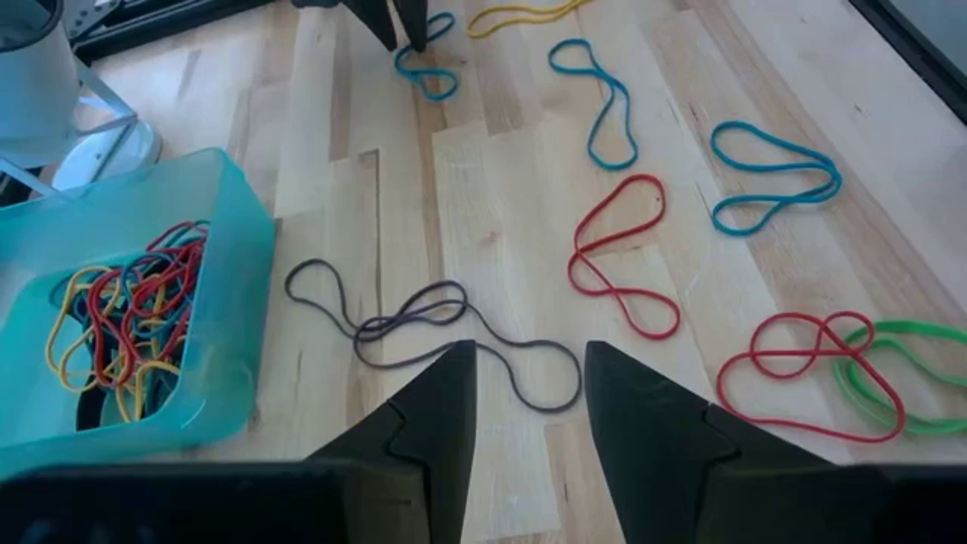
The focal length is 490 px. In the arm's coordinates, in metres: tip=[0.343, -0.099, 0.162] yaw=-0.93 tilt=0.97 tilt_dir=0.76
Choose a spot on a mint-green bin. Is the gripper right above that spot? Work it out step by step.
Mint-green bin: pixel (68, 231)
Spot straight below the gripper: (569, 498)
Gap right in the picture: about -0.358 m
Gap up in the picture: about 0.194 m
Picture right, in the arm's axes = (cos(yaw), sin(yaw)) = (cos(-0.93), sin(-0.93)) = (0.598, -0.802)
Picture up, in the arm's axes = (-sin(yaw), cos(yaw)) = (0.802, 0.598)
Move = gap right * picture right + gap up * picture up = -0.358 * (0.598, -0.802) + 0.194 * (0.802, 0.598) = (-0.058, 0.403) m
Goal = tip + move = (0.343, -0.099) + (-0.058, 0.403) = (0.285, 0.304) m
Distance to move = sqrt((-0.058)^2 + 0.403^2) = 0.407 m
Lined up (within 0.02 m)? 0.407 >= 0.02, so no
